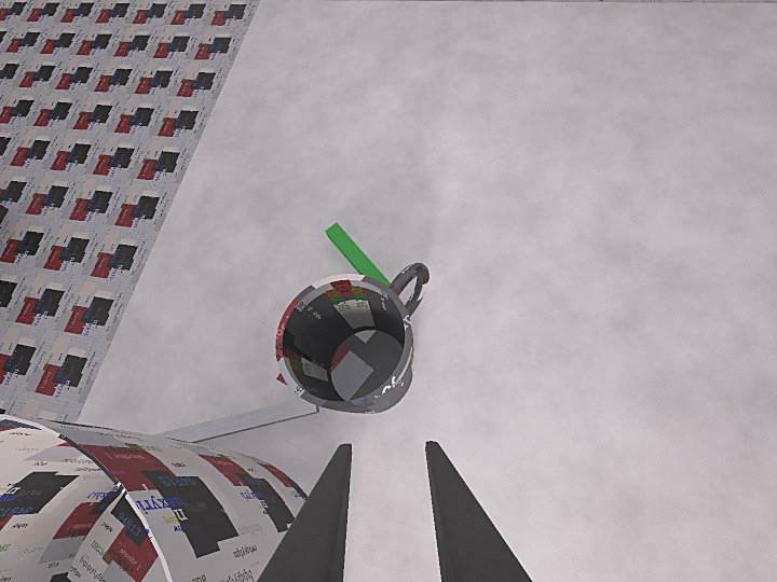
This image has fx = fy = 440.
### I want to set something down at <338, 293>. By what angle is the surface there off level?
86°

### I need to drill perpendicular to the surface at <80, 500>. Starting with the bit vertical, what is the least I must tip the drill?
86°

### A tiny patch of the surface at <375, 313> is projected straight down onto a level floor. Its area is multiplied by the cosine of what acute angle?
85°

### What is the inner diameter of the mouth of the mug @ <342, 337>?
82mm

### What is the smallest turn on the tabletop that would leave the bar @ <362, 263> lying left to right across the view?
52°

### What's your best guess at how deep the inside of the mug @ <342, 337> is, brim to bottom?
96mm

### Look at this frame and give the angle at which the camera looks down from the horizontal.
67°

